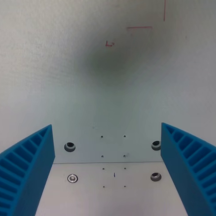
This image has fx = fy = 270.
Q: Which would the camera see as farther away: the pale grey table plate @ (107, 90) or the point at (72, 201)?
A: The point at (72, 201).
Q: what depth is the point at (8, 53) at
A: 48.1 cm.
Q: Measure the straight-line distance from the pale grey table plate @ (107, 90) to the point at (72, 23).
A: 13.4 cm.
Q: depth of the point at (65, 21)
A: 45.8 cm.
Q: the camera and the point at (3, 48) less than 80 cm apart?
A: Yes.
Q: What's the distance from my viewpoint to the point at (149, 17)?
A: 45.6 cm.
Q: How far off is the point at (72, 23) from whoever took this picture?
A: 46.0 cm.
